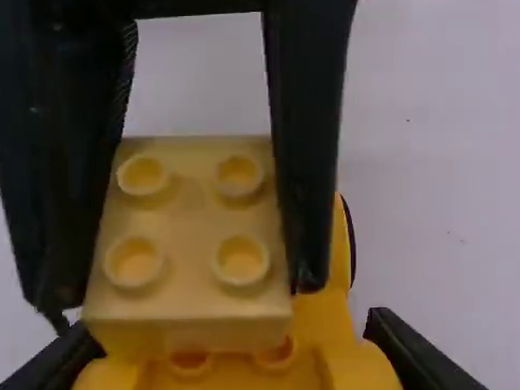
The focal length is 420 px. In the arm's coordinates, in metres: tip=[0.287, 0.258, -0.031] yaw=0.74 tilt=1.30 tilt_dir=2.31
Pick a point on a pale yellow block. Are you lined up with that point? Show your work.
Pale yellow block: pixel (193, 212)
Spot straight below the gripper: (245, 333)
Gap right in the image ≈ -0.008 m
Gap up in the image ≈ 0.003 m
Image right, in the arm's axes = (cos(yaw), sin(yaw)) = (cos(0.74), sin(0.74)) = (0.738, 0.674)
Image up, in the arm's axes = (-sin(yaw), cos(yaw)) = (-0.674, 0.738)
Move = gap right · image right + gap up · image up = -0.008 · (0.738, 0.674) + 0.003 · (-0.674, 0.738) = (-0.008, -0.003) m
Target = tip + move = (0.287, 0.258) + (-0.008, -0.003) = (0.279, 0.255) m
Length of the move = √((-0.008)² + (-0.003)²) = 0.009 m
Lined up (within 0.02 m)? 0.009 < 0.02, so yes
